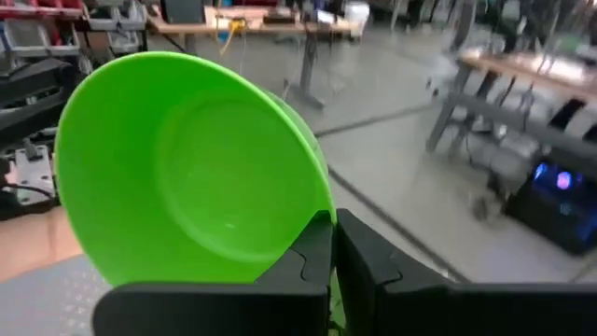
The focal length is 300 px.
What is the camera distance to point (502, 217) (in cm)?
231.5

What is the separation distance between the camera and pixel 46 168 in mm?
618

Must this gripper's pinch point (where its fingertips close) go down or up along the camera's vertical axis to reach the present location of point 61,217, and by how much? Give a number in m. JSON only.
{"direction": "down", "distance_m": 0.070}

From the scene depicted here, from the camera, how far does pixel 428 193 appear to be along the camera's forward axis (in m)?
2.446

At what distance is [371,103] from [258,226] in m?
3.653

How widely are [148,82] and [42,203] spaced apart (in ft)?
1.981

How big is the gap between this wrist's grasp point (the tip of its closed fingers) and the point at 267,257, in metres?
0.062

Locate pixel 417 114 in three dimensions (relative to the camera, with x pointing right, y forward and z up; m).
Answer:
(1.424, 3.649, 0.668)

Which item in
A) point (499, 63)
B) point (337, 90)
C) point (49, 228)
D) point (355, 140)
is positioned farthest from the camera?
point (337, 90)

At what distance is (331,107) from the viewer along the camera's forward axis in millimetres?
3384

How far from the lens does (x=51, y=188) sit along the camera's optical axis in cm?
57.7

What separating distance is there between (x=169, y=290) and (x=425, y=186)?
271.1 centimetres

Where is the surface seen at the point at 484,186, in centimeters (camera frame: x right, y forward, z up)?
(161.5, 262.2, -14.5)

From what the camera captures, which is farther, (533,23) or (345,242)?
(533,23)

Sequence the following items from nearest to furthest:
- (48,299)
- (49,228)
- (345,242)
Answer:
(345,242) < (48,299) < (49,228)

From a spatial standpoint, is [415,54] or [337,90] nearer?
[337,90]

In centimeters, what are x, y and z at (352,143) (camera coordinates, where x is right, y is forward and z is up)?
(50.7, 293.4, 25.5)

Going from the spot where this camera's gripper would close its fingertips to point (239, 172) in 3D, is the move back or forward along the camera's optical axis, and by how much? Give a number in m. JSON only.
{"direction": "forward", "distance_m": 0.046}

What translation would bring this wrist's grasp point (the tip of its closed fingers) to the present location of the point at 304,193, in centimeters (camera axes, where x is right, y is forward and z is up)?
(-0.8, 3.3, 0.7)

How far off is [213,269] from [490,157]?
10.850 ft

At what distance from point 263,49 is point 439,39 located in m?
2.906

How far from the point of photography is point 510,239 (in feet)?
7.030

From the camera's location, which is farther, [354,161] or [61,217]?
[354,161]

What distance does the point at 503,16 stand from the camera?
2.526m

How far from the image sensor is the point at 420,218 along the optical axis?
2202 millimetres

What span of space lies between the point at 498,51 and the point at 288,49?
2.952 m

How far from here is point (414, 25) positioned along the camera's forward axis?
520.8cm
